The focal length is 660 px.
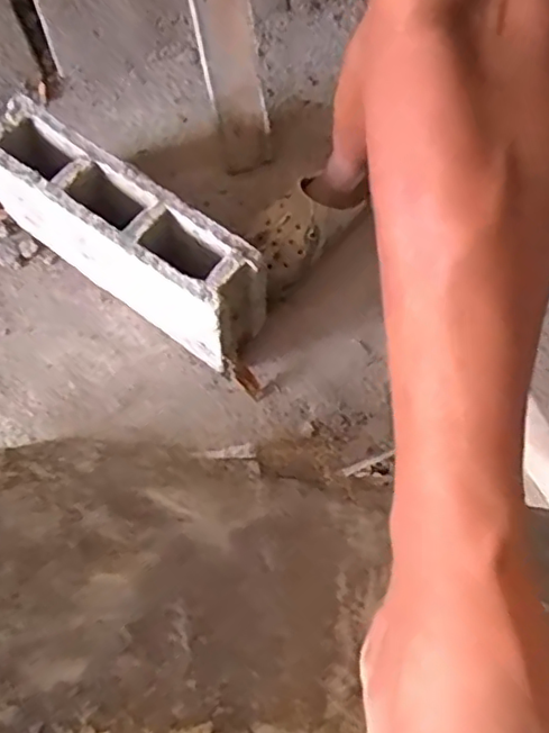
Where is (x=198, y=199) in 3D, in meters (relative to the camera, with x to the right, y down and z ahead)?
(-0.131, -0.287, 1.115)

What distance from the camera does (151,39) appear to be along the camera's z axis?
42.96 inches

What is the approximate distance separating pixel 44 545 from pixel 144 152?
66.5 centimetres

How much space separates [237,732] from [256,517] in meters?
0.30

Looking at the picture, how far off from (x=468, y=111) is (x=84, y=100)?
1.00m

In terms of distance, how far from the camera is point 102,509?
2.388 feet

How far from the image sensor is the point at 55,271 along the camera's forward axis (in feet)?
3.27

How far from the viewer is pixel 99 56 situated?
3.514ft

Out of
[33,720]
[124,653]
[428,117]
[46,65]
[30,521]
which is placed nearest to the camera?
[428,117]

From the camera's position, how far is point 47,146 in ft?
2.78

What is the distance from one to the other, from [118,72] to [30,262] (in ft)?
1.24

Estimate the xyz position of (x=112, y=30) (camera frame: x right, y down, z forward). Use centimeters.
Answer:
(-26.5, -54.9, 104.5)

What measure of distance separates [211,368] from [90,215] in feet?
0.90

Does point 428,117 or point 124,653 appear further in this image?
point 124,653

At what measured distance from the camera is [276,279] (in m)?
0.93

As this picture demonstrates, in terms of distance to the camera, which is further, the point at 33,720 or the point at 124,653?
the point at 124,653

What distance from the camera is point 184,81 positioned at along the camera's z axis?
3.691 ft

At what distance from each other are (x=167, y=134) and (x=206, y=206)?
6.05 inches

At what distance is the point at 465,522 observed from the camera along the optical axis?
0.858ft

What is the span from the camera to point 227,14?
2.777ft

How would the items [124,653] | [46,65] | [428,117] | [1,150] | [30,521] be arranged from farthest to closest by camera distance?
[46,65] > [1,150] > [30,521] > [124,653] > [428,117]

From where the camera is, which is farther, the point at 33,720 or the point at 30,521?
the point at 30,521

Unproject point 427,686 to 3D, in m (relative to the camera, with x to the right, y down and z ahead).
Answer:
(0.060, 0.125, 0.270)
